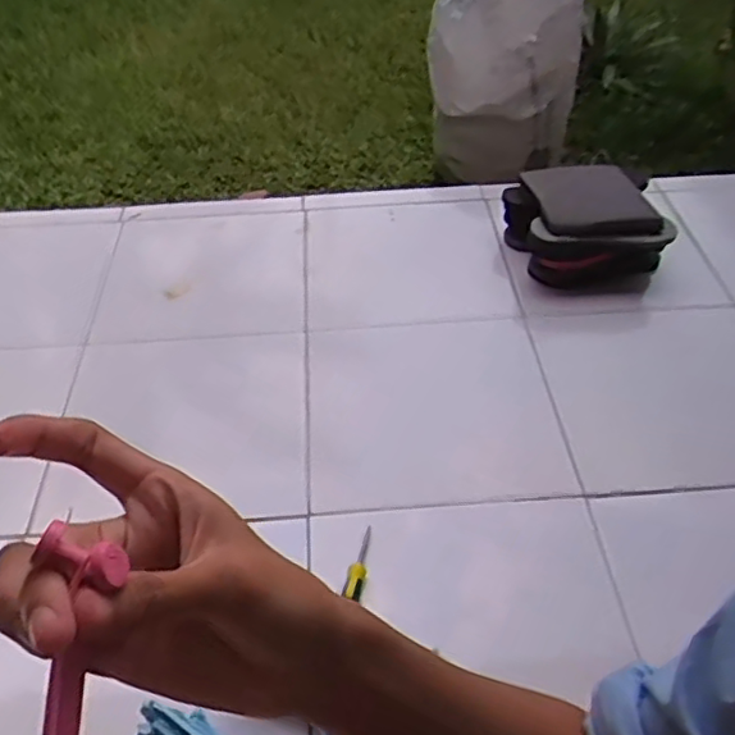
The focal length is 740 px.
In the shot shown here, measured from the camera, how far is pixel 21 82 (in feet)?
7.930

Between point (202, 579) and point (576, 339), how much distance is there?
110.4 centimetres

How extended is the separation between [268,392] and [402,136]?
3.891ft

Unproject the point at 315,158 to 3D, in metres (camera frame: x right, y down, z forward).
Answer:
(-0.151, -0.609, 2.140)

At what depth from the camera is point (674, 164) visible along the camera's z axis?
2.072m

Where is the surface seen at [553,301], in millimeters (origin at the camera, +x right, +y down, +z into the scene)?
(325, -115, 1284)

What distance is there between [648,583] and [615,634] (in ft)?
0.292

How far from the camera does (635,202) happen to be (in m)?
1.264

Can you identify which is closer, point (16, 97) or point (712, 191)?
point (712, 191)

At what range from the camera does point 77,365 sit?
1.278 m

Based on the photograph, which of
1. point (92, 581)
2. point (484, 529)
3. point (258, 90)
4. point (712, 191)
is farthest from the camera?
point (258, 90)

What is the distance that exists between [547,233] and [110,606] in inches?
46.04

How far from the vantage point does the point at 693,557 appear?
1.027 meters

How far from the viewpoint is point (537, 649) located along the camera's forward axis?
1056mm

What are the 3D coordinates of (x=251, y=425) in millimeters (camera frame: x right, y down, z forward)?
(-215, 108, 1369)

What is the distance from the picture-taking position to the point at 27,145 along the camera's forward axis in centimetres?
214.8

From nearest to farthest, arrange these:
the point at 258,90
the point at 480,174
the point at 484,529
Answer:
the point at 484,529
the point at 480,174
the point at 258,90

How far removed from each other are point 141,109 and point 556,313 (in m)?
1.646

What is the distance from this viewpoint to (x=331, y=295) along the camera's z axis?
4.890 ft

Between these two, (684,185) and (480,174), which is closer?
(684,185)

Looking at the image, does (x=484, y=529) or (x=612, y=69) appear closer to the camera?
(x=484, y=529)

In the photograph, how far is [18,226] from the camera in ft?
4.888

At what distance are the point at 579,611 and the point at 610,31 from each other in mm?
1907
